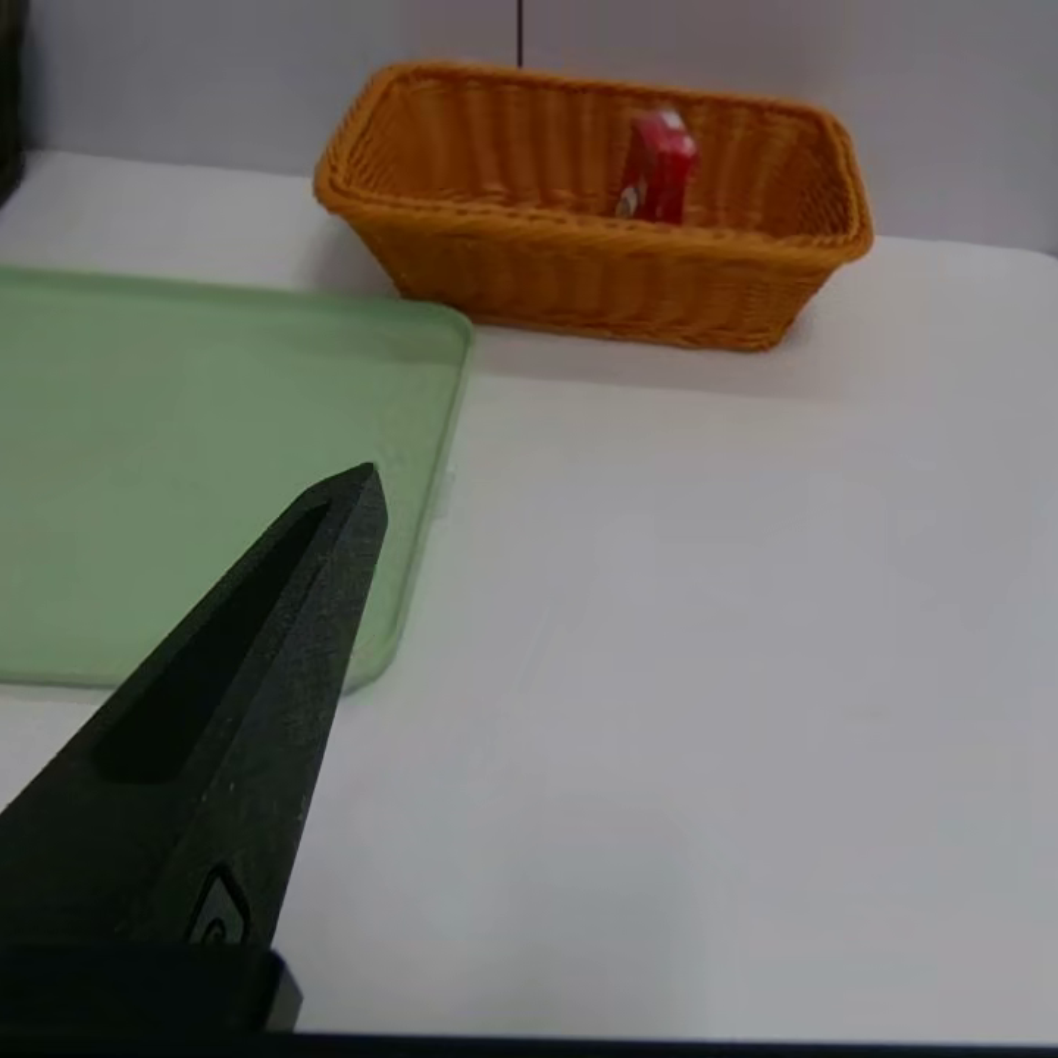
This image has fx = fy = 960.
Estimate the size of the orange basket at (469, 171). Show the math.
Physical size ≈ 28.3 cm
Edges: (316, 174), (871, 240)
Size in the image = √((871 - 316)² + (240 - 174)²) = 559 px
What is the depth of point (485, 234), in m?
0.47
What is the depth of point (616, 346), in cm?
54.4
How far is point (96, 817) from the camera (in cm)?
6.9
